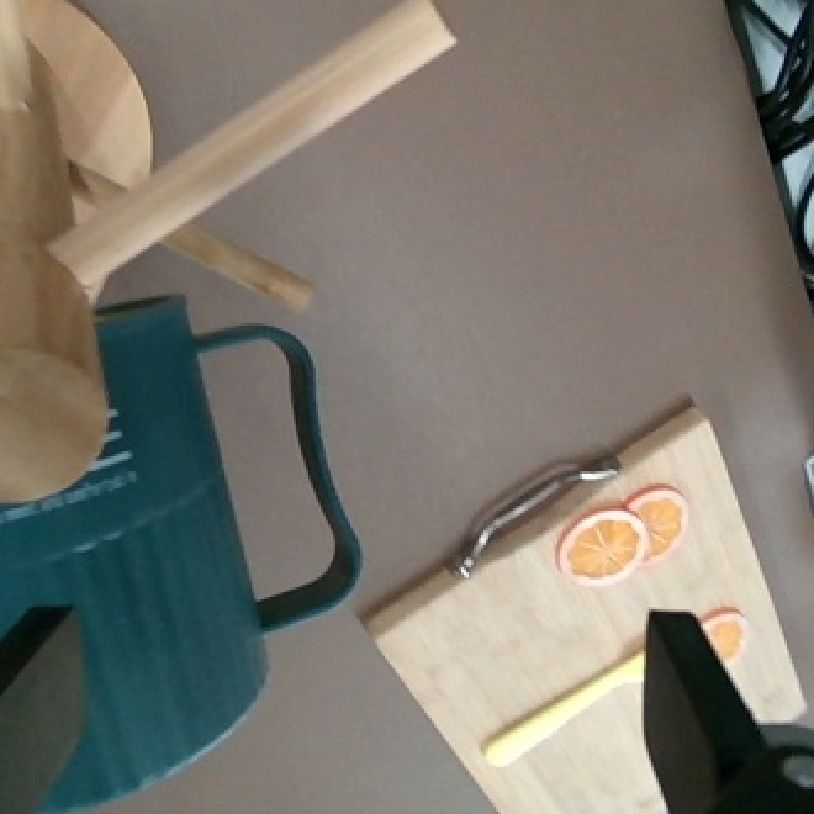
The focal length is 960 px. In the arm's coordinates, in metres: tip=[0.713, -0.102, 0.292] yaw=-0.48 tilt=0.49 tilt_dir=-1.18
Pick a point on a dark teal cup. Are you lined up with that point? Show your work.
Dark teal cup: pixel (136, 546)
Where the gripper would land: (143, 208)
Offset right in the image ≈ -0.032 m
Offset up in the image ≈ 0.001 m
Image right, in the arm's axes = (cos(yaw), sin(yaw)) = (cos(-0.48), sin(-0.48)) = (0.887, -0.462)
Image up, in the arm's axes = (-sin(yaw), cos(yaw)) = (0.462, 0.887)
Move = offset right × image right + offset up × image up = -0.032 × (0.887, -0.462) + 0.001 × (0.462, 0.887) = (-0.028, 0.016) m
New position = tip + move = (0.713, -0.102) + (-0.028, 0.016) = (0.685, -0.086) m
Length of the move = √((-0.028)² + 0.016²) = 0.032 m
Lined up (within 0.02 m)? 0.032 ≥ 0.02, so no
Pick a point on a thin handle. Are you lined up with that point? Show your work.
Thin handle: pixel (319, 595)
Where the gripper would land: (143, 208)
Offset right in the image ≈ 0.020 m
Offset up in the image ≈ -0.075 m
Image right, in the arm's axes = (cos(yaw), sin(yaw)) = (cos(-0.48), sin(-0.48)) = (0.887, -0.462)
Image up, in the arm's axes = (-sin(yaw), cos(yaw)) = (0.462, 0.887)
Move = offset right × image right + offset up × image up = 0.020 × (0.887, -0.462) + (-0.075) × (0.462, 0.887) = (-0.017, -0.076) m
New position = tip + move = (0.713, -0.102) + (-0.017, -0.076) = (0.696, -0.178) m
Length of the move = √((-0.017)² + (-0.076)²) = 0.078 m
Lined up (within 0.02 m)? 0.078 ≥ 0.02, so no
